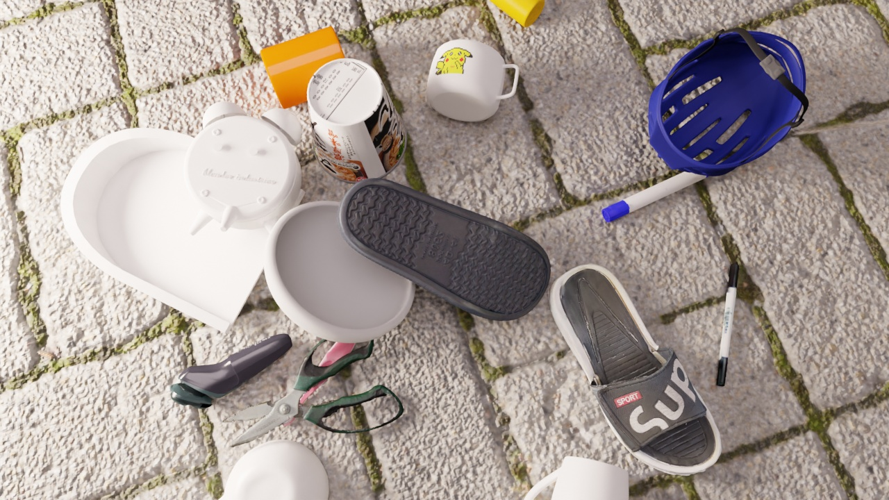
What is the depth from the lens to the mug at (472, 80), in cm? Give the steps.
Opposite edges: (427, 80), (518, 80)
Real size across the view: about 11.3 cm
Size in the image = 518 - 427 = 91 px
Focal length: about 640 px
Distance = focal length * real size / size in the image = 640 * 11.3 / 91 = 79.5 cm
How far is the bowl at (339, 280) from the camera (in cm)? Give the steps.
Opposite edges: (278, 219), (384, 334)
Real size across the view: about 17.9 cm
Size in the image = sqrt((384 - 278)^2 + (334 - 219)^2) = 156 px
Distance = focal length * real size / size in the image = 640 * 17.9 / 156 = 73.4 cm
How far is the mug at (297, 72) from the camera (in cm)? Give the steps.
Opposite edges: (270, 80), (344, 54)
Real size across the view: about 10.2 cm
Size in the image = sqrt((344 - 270)^2 + (80 - 54)^2) = 78 px
Distance = focal length * real size / size in the image = 640 * 10.2 / 78 = 83.7 cm
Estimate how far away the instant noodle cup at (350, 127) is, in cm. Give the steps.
Opposite edges: (355, 59), (355, 182)
Real size across the view: about 15.0 cm
Size in the image = 182 - 59 = 123 px
Distance = focal length * real size / size in the image = 640 * 15.0 / 123 = 78.0 cm
